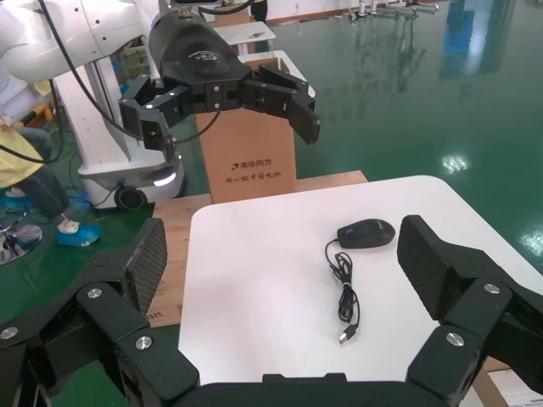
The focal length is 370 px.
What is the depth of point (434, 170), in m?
2.109
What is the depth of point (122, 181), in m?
2.065
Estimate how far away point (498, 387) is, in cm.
42.5
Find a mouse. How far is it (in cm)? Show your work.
Location: (366, 233)
Edges: (364, 220), (367, 248)
Span in pixels = √((367 − 364)² + (248 − 220)²) = 28 px
True span ≈ 5.2 cm
Depth = focal length × true span ÷ span in pixels = 370 × 5.2 ÷ 28 = 68.7 cm
